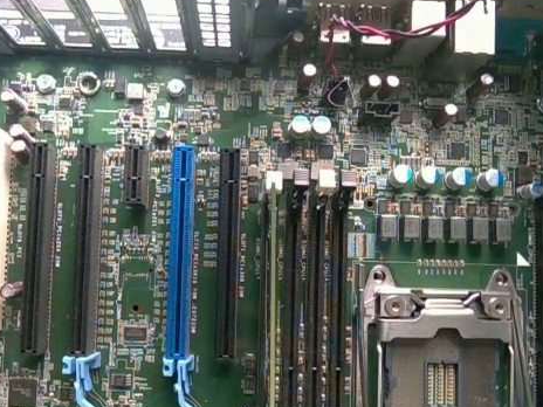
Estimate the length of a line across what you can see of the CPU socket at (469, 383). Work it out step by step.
True size ≈ 7.2 cm
Endpoints: (370, 385), (527, 382)
Apparent size = √((527 - 370)² + (385 - 382)²) = 157 px
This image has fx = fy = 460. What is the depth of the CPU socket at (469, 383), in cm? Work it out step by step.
Depth = focal length × true size / apparent size = 460 × 7.2 / 157 = 21.1 cm
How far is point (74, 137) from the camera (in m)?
0.208
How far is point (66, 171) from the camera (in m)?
0.207
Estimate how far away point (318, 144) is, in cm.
21.1
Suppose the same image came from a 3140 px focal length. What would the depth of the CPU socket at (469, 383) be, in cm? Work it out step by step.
Depth = focal length × true size / apparent size = 3140 × 7.2 / 157 = 144.0 cm
